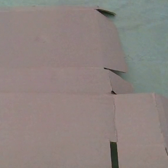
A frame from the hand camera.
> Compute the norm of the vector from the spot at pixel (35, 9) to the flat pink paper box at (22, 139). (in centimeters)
22.6cm
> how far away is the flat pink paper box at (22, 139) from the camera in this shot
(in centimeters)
15.9cm
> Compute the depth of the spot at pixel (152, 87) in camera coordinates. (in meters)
0.233m
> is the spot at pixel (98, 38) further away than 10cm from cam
yes
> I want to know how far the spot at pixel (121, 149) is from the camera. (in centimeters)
15.8cm
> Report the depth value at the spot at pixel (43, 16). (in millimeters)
316mm
